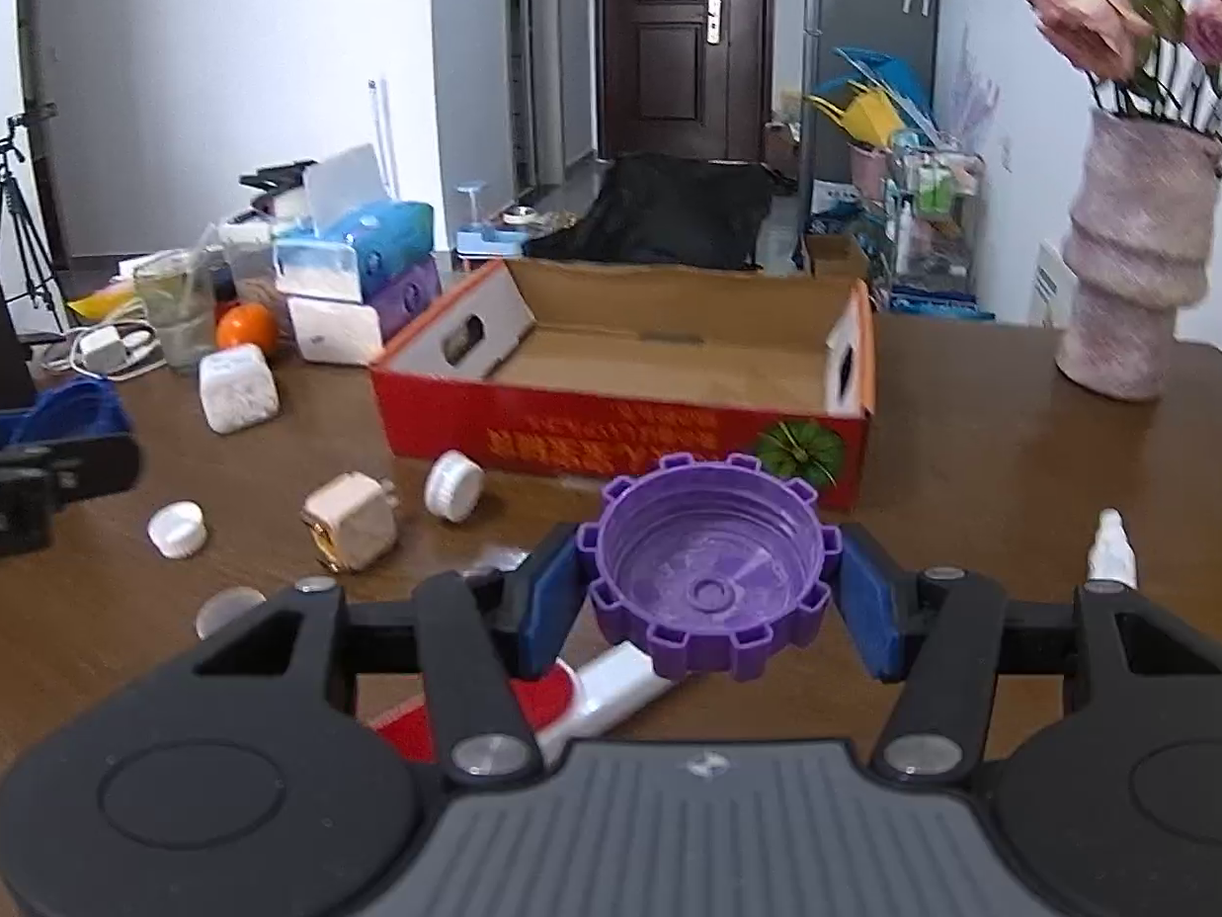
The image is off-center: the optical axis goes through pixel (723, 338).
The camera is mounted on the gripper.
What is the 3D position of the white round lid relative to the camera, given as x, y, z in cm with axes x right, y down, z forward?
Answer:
[-15.1, 7.1, 41.2]
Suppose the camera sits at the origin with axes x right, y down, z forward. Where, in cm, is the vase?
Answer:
[34.2, -8.0, 51.4]
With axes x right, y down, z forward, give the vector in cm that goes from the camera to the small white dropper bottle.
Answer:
[23.2, 10.3, 37.6]
